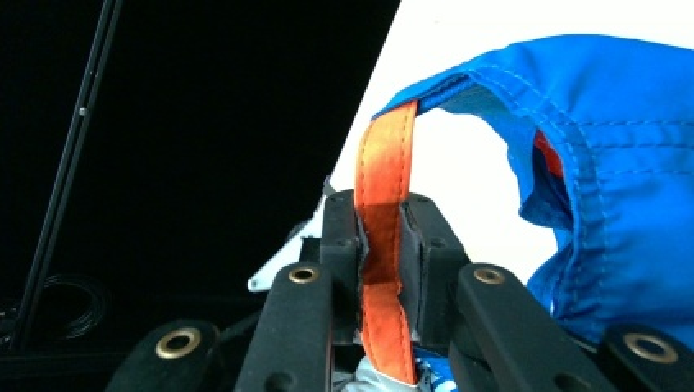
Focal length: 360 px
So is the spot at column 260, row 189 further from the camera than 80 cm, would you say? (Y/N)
Y
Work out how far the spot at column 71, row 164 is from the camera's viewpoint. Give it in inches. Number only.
38.7
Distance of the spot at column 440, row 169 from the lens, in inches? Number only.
18.6
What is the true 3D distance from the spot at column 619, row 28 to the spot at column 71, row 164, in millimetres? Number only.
1218
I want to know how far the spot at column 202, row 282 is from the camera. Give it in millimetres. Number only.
1412
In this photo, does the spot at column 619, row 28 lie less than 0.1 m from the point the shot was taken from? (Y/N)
N
